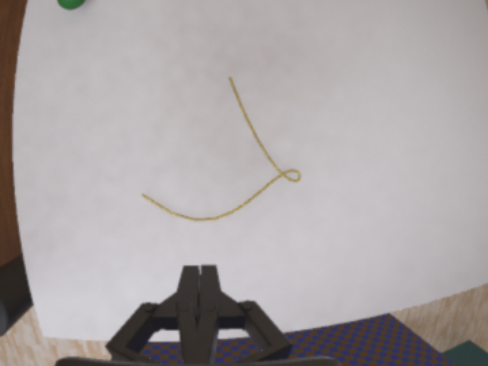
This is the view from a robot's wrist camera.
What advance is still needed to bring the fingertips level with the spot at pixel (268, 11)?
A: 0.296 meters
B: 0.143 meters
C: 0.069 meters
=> A
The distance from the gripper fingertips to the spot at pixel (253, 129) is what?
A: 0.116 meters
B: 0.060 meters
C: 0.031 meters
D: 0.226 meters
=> D
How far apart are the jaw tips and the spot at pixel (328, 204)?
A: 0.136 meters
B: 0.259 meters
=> B
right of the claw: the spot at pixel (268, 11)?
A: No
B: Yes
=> B
